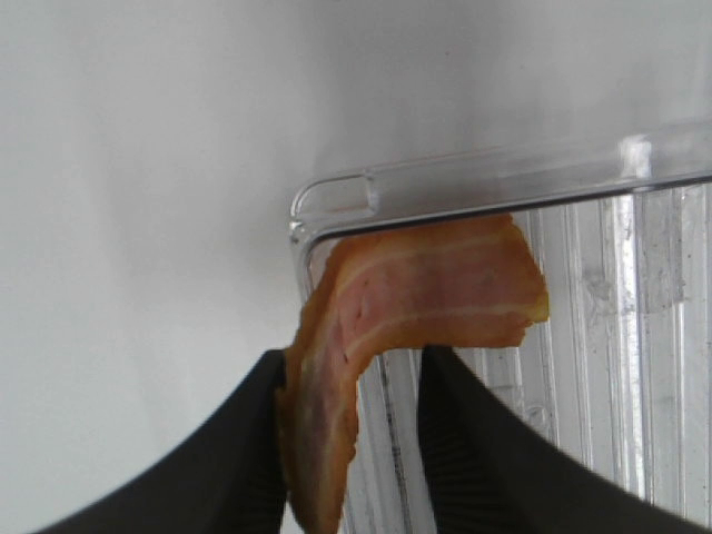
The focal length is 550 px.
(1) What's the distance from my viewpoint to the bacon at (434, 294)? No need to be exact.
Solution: 0.18 m
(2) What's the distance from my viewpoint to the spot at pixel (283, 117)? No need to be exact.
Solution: 0.17 m
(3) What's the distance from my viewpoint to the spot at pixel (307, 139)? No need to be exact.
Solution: 0.17 m
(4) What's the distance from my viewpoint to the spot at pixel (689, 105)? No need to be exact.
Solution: 0.17 m
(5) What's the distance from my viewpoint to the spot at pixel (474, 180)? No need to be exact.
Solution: 0.18 m
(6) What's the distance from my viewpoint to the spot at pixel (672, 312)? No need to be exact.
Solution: 0.19 m
